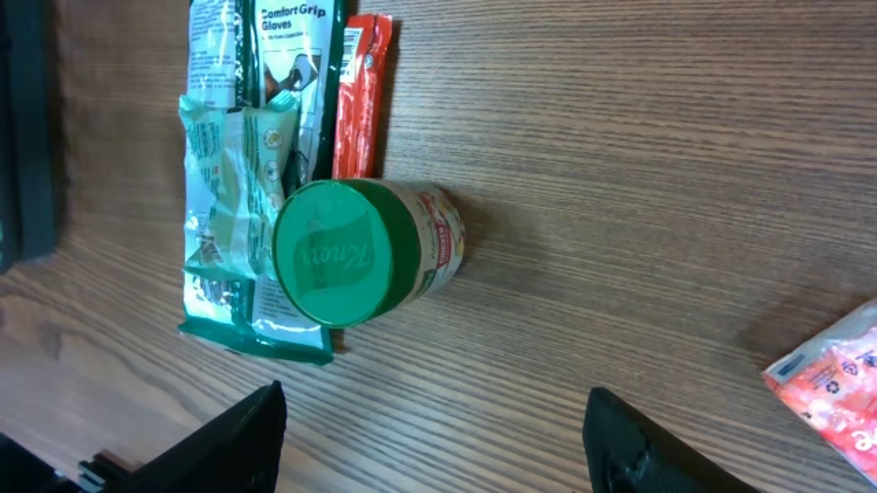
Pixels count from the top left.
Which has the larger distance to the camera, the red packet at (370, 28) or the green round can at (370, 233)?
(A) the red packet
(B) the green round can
(A)

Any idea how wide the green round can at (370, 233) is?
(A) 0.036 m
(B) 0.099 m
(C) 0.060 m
(C)

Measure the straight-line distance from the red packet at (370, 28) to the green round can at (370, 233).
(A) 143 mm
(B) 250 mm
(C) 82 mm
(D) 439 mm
(A)

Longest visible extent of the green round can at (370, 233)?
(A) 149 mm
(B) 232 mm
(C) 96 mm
(C)

